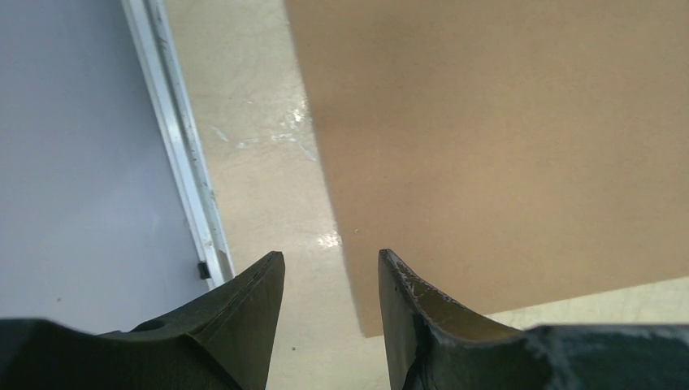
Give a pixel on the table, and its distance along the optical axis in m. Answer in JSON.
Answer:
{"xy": [244, 122], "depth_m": 0.244}

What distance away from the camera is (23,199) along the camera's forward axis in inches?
6.78

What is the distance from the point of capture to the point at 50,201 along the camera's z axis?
187 mm

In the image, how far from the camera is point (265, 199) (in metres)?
0.262

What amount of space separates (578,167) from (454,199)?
0.310ft

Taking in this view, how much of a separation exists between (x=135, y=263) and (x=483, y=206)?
0.849 ft

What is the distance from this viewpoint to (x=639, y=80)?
9.40 inches

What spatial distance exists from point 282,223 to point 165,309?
11.7 centimetres

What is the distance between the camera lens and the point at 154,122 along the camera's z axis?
10.88 inches

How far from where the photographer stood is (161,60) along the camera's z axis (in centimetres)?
23.8

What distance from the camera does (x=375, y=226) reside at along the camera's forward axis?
0.878 ft

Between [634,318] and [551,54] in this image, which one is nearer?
[551,54]

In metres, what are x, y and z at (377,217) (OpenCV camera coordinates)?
(0.021, 0.014, 0.265)

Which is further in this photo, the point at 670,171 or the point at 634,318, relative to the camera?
the point at 634,318

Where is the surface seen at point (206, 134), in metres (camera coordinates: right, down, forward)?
(-0.102, -0.046, 0.248)

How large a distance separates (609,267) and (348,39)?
27.3 cm

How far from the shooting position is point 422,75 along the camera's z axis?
23.6cm

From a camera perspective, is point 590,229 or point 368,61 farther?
point 590,229
